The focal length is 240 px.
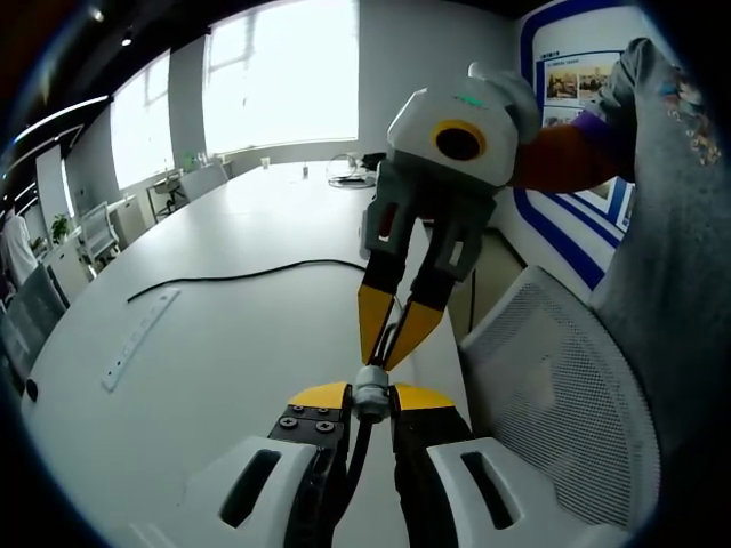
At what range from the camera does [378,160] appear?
55.36 inches

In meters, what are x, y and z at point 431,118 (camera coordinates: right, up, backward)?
(0.030, 0.078, -0.099)

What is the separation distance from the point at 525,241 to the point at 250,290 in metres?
2.110

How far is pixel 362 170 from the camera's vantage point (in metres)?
1.379

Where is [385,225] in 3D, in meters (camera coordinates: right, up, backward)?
(0.010, 0.032, -0.152)

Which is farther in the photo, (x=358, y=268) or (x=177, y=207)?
(x=177, y=207)

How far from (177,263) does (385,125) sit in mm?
2019

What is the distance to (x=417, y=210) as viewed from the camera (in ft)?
0.520

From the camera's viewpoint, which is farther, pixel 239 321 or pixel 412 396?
pixel 239 321

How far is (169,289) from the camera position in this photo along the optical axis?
1.418 ft

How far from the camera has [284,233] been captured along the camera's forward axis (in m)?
0.649

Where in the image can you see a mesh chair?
[548,378]

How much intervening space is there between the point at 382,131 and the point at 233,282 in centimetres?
201.7

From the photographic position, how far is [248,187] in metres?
1.154

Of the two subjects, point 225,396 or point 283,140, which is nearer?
point 225,396

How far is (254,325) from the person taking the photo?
1.202ft

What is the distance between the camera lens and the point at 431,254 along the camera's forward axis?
5.94 inches

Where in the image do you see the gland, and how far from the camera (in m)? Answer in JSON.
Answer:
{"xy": [368, 392], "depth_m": 0.110}

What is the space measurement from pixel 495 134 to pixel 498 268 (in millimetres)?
2065
